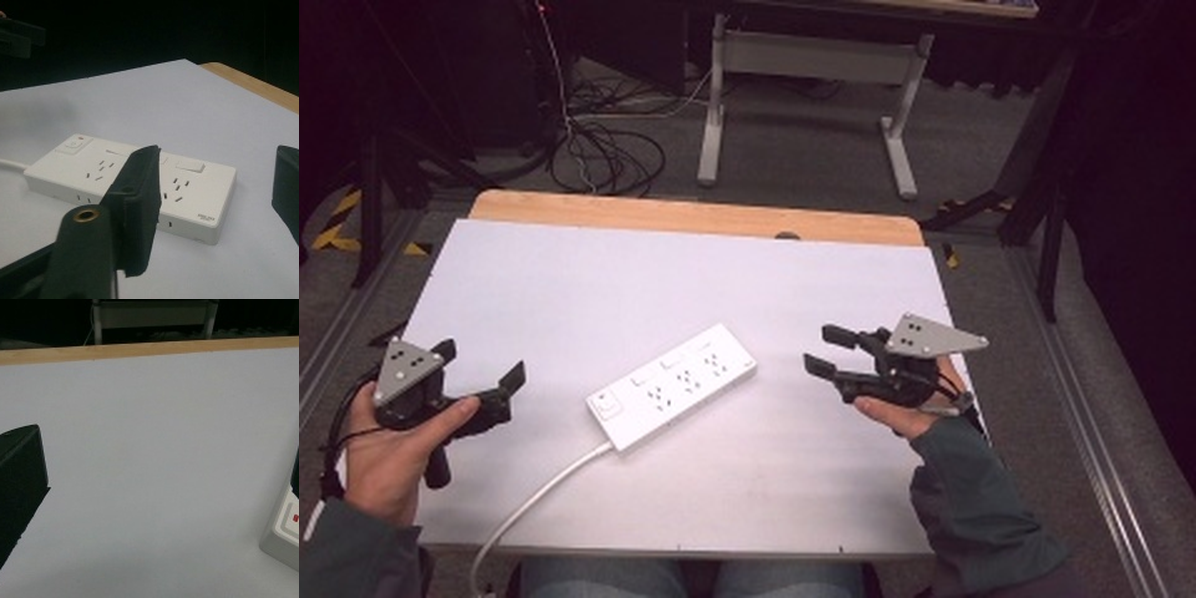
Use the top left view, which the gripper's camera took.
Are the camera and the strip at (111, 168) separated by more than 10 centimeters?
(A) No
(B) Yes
(B) Yes
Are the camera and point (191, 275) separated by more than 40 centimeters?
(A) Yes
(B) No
(B) No
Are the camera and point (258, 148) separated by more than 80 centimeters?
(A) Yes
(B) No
(B) No
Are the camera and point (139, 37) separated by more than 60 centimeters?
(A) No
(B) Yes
(B) Yes
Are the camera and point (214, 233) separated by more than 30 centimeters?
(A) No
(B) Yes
(A) No
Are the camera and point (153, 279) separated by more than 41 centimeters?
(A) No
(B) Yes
(A) No
